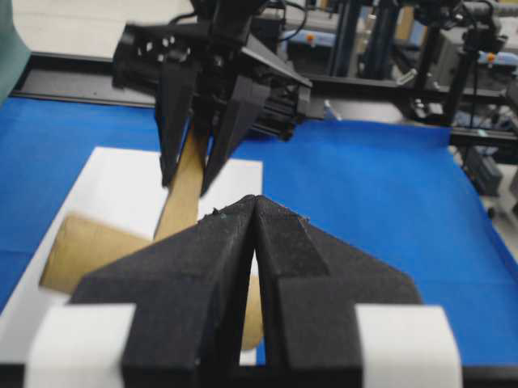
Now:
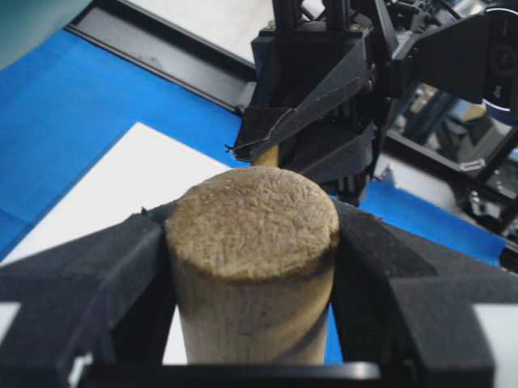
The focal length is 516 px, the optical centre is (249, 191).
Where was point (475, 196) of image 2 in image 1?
[419, 102]
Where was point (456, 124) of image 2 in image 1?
[414, 51]
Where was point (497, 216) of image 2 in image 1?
[440, 111]
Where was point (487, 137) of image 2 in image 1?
[447, 51]
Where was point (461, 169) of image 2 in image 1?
[398, 84]
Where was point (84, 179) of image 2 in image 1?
[65, 206]
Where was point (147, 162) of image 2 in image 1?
[113, 174]
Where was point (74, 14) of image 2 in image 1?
[15, 80]
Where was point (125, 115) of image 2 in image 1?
[84, 145]
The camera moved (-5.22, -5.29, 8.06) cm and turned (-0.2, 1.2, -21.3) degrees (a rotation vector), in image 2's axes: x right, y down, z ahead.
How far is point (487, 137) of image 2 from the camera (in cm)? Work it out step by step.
Same point in image 1: (447, 51)
Lens distortion: small
Corrected for the turn = (447, 51) rotated by (0.2, -1.2, 21.3) degrees = (472, 129)
Disparity in x = 472 - 487 = -15 px
Pixels from centre = 472 - 249 = 223 px
Depth = (focal length × move right - pixels from centre × move ahead) / disparity = (516 × (-5.22) - 223 × 8.06) / (-15) = (-2693.52 - 1797.38) / (-15) = -4490.9 / (-15) = 299.4 cm
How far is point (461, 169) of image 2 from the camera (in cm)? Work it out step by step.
Same point in image 1: (398, 84)
Lens distortion: small
Corrected for the turn = (398, 84) rotated by (0.2, -1.2, 21.3) degrees = (415, 142)
Disparity in x = 415 - 461 = -46 px
Pixels from centre = 415 - 249 = 166 px
Depth = (focal length × move right - pixels from centre × move ahead) / disparity = (516 × (-5.22) - 166 × 8.06) / (-46) = (-2693.52 - 1337.96) / (-46) = -4031.48 / (-46) = 87.6 cm
